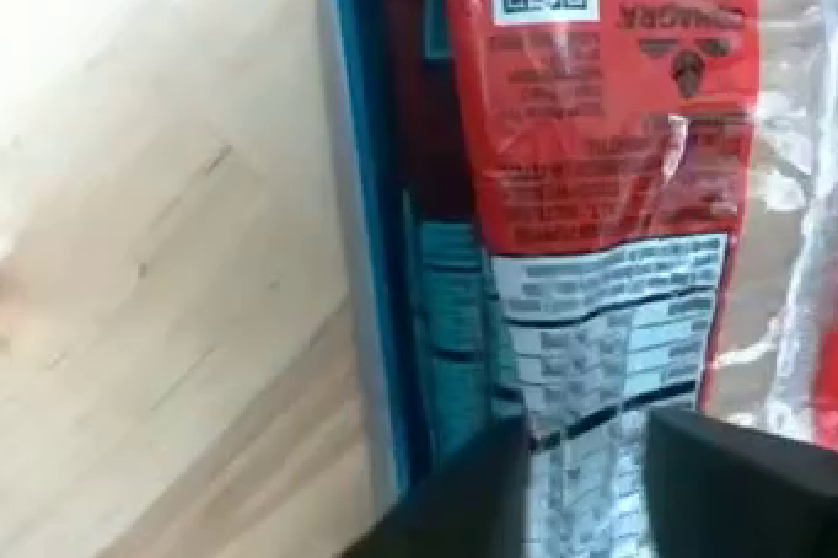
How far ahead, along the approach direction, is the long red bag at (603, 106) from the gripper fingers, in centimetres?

Still 2.2 cm.

